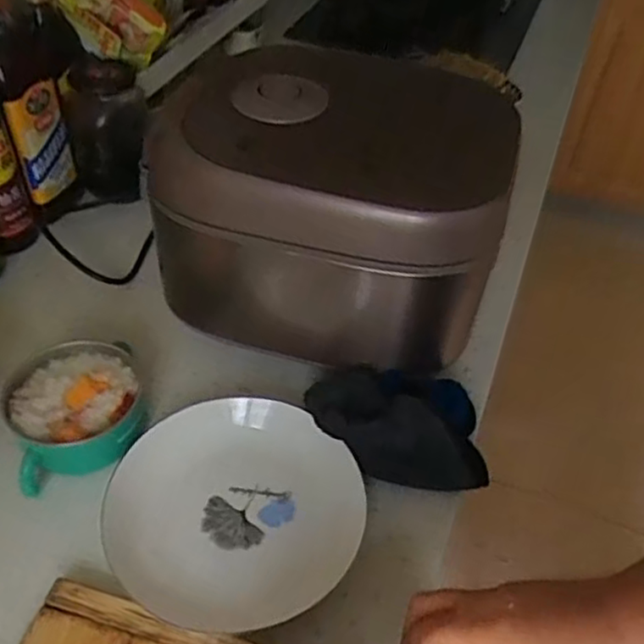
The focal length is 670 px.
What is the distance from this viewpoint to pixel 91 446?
1.818ft

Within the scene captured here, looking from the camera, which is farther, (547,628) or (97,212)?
(97,212)

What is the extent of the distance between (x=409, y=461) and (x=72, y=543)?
0.901ft

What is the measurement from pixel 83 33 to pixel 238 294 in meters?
0.376

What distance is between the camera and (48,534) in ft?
1.744

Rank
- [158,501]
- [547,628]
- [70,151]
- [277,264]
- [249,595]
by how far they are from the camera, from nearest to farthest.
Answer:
1. [547,628]
2. [249,595]
3. [158,501]
4. [277,264]
5. [70,151]

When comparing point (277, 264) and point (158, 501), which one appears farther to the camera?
point (277, 264)

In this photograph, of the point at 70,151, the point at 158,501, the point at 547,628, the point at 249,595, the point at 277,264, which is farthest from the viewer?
the point at 70,151

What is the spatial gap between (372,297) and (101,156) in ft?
1.362

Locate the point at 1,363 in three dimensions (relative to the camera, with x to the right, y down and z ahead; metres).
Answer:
(-0.345, 0.045, 0.721)

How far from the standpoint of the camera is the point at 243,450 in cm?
56.3

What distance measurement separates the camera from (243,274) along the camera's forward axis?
0.635m

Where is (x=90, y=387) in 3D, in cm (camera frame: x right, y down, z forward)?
(-20.0, 5.7, 58.0)

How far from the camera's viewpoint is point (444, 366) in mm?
644

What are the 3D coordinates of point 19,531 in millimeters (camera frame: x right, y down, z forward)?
(-241, 167, 534)

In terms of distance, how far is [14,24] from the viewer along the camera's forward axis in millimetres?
703

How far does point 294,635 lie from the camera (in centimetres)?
47.6

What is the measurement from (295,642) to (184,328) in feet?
1.017

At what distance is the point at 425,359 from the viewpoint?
647mm

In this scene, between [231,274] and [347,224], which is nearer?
[347,224]

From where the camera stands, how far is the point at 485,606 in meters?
0.339

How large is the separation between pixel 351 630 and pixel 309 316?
0.934ft

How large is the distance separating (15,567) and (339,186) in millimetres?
507
